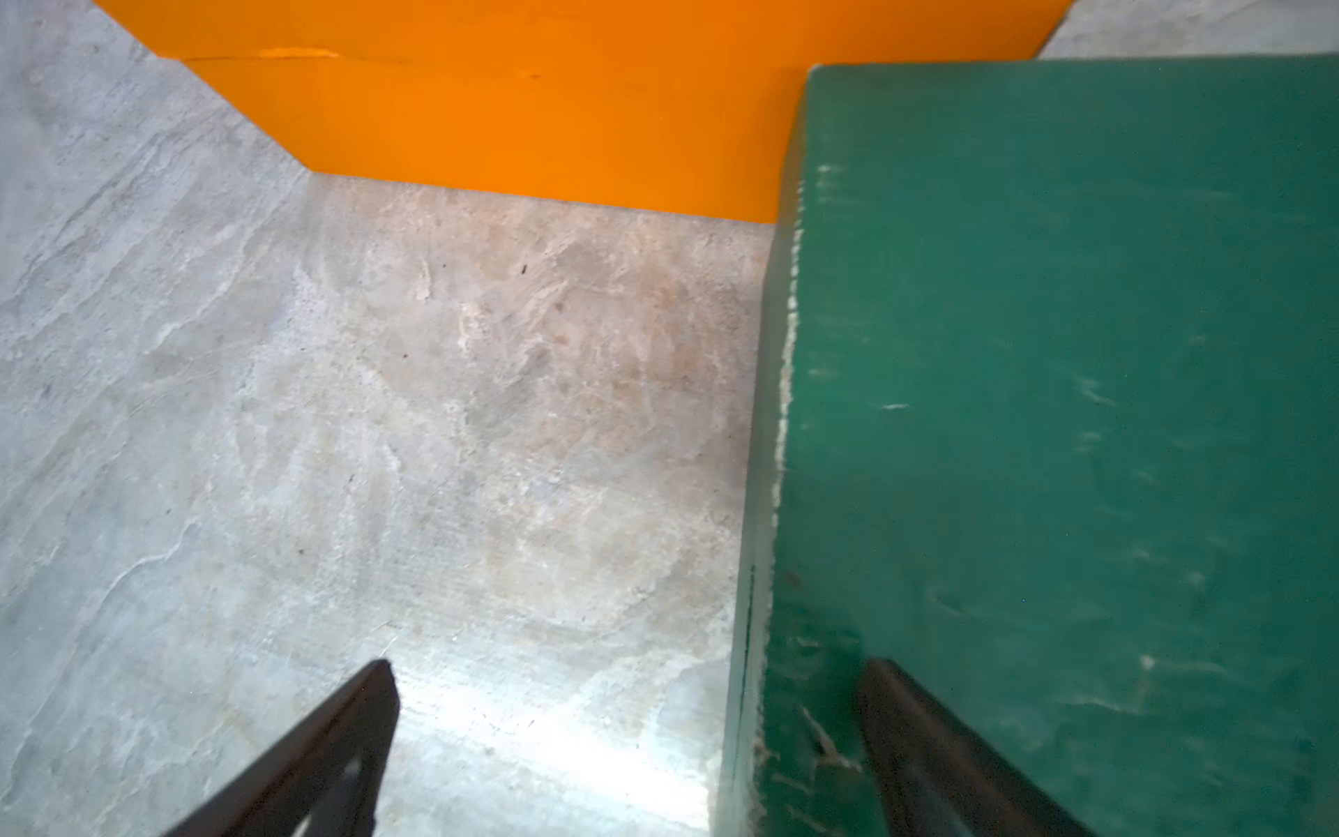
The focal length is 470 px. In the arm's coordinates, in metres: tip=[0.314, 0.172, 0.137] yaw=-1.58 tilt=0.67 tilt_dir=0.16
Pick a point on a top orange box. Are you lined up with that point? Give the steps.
Top orange box: pixel (621, 102)
Going straight down, the gripper lands at: (678, 594)
Offset right in the picture ≈ -0.017 m
Offset up in the picture ≈ 0.177 m
Picture right, in the arm's axes = (cos(yaw), sin(yaw)) = (cos(-1.58), sin(-1.58)) = (-0.009, -1.000)
Picture up, in the arm's axes = (-sin(yaw), cos(yaw)) = (1.000, -0.009)
Move = offset right · picture right + offset up · picture up = -0.017 · (-0.009, -1.000) + 0.177 · (1.000, -0.009) = (0.177, 0.015) m
Target = tip + move = (0.314, 0.172) + (0.177, 0.015) = (0.491, 0.187) m
Length of the move = √(0.177² + 0.015²) = 0.178 m
Lined up (within 0.02 m)? 0.178 ≥ 0.02, so no
